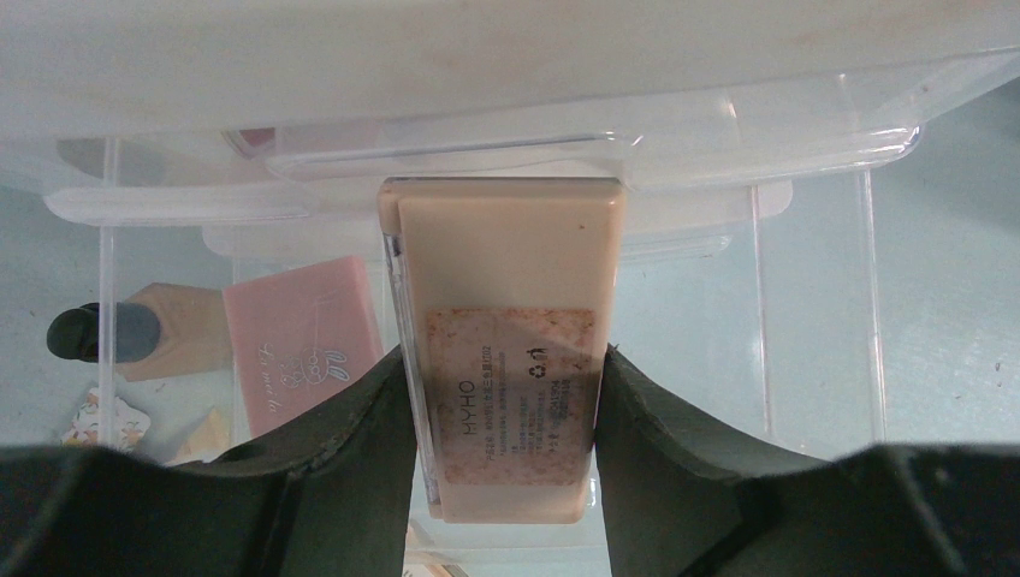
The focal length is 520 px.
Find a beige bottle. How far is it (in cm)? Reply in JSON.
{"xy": [500, 243], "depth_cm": 9.6}
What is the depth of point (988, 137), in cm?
26.7
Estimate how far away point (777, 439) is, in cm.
25.9
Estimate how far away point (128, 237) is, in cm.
28.2
